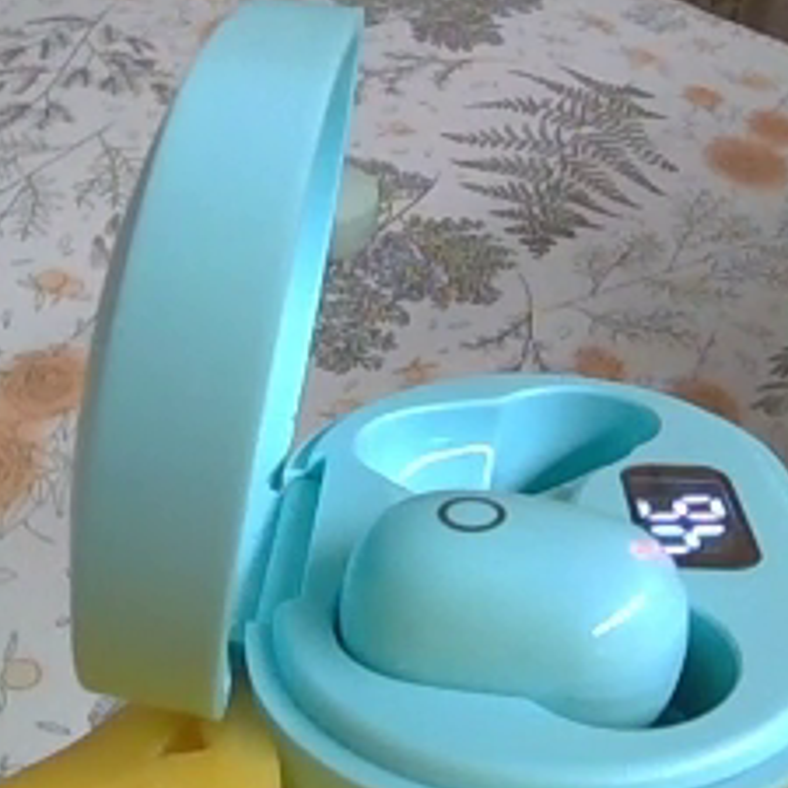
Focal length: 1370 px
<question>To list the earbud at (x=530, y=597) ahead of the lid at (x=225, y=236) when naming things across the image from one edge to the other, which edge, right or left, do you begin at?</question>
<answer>right</answer>
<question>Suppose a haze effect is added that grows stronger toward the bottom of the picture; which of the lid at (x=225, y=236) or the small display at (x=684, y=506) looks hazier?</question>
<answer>the small display</answer>
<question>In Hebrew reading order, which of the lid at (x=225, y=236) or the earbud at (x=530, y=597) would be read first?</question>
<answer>the earbud</answer>
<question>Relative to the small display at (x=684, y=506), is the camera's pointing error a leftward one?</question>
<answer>yes</answer>
